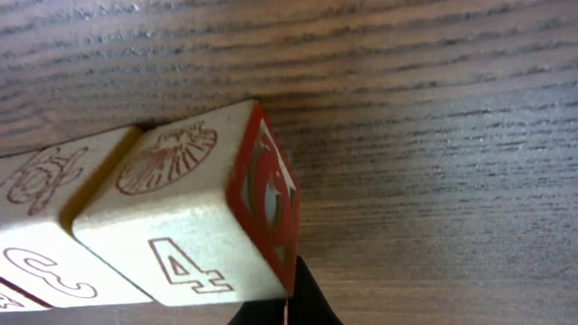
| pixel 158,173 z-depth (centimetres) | 5.1 |
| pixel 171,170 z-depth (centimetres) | 5.1 |
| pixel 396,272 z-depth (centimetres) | 10.1 |
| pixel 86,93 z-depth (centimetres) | 6.5 |
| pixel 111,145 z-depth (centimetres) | 6.4 |
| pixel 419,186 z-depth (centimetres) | 7.4 |
